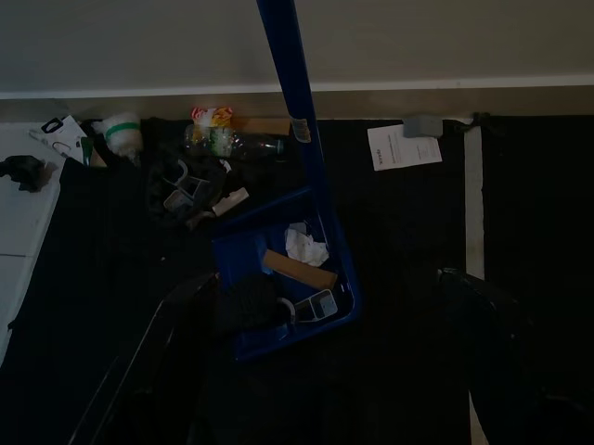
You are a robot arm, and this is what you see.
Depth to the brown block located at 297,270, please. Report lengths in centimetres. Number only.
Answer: 68
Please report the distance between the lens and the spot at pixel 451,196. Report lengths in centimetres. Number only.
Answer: 69
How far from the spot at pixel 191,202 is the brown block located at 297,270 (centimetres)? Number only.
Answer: 25
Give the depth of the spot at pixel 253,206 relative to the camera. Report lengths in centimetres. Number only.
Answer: 75
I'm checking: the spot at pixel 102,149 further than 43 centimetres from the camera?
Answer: yes
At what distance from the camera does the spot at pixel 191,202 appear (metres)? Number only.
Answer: 0.74
